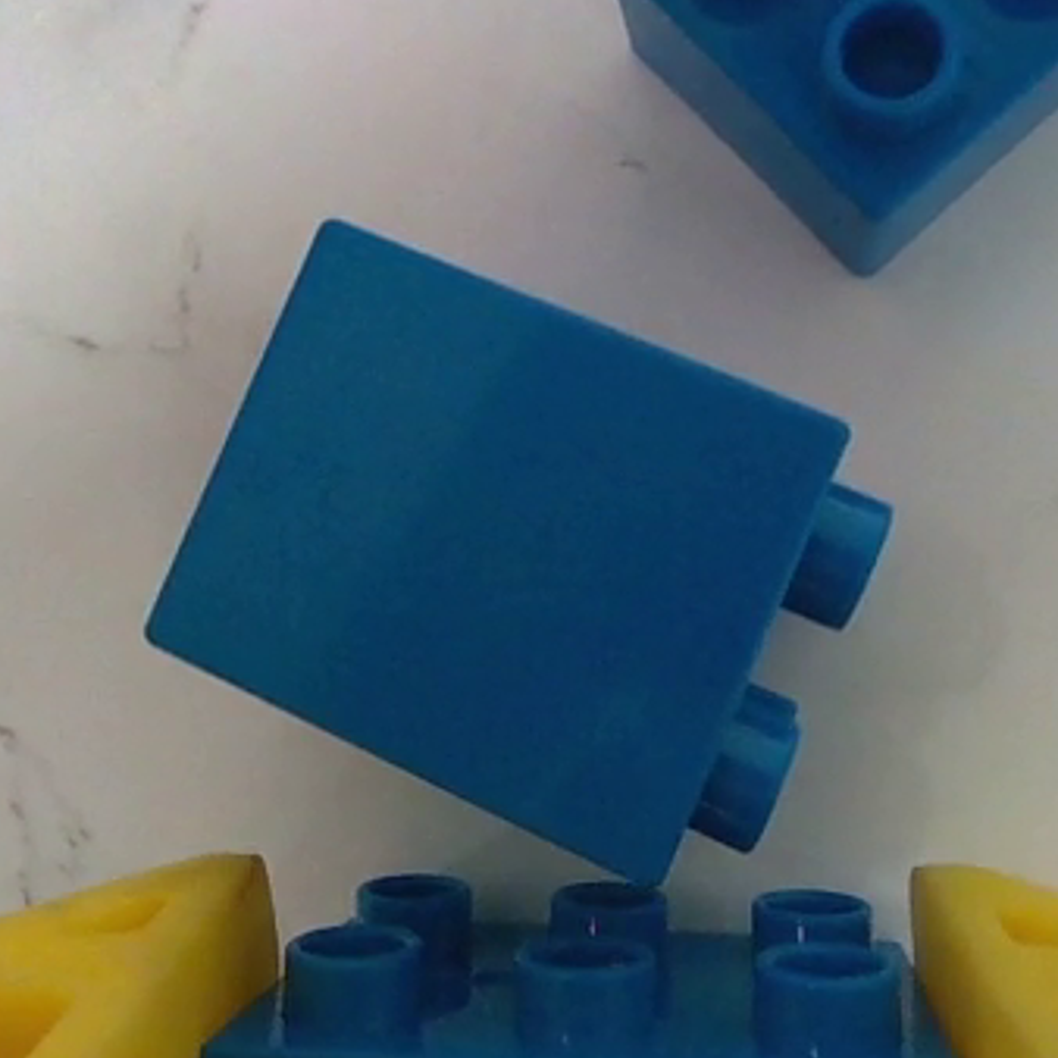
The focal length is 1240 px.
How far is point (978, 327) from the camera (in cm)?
10.6
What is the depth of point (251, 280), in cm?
11.8
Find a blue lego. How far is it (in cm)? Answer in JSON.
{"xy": [502, 543], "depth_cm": 7.9}
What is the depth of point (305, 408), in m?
0.082
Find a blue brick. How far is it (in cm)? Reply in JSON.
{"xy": [621, 1053], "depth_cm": 7.7}
